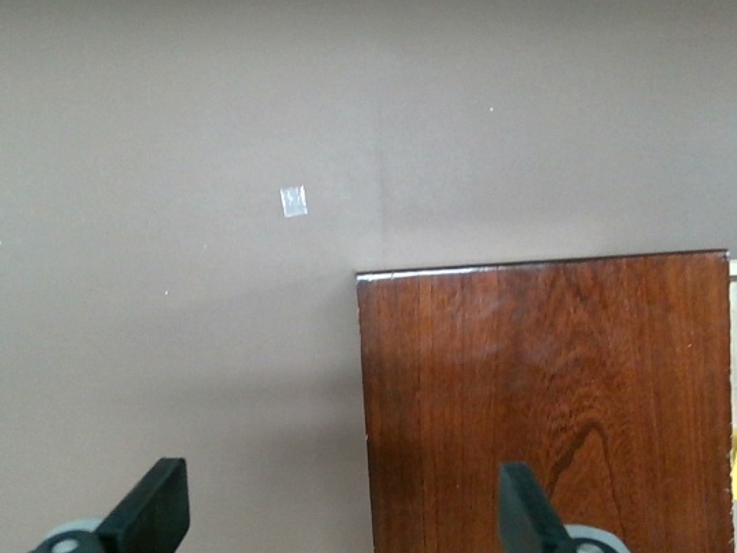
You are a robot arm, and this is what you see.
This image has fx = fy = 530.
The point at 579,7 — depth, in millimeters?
568 mm

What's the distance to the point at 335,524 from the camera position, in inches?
22.7 in

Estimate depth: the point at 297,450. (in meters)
0.573 m

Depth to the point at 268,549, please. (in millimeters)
575 mm

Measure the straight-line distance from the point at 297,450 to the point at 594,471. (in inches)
12.5 in

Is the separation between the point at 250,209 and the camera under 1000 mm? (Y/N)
Y

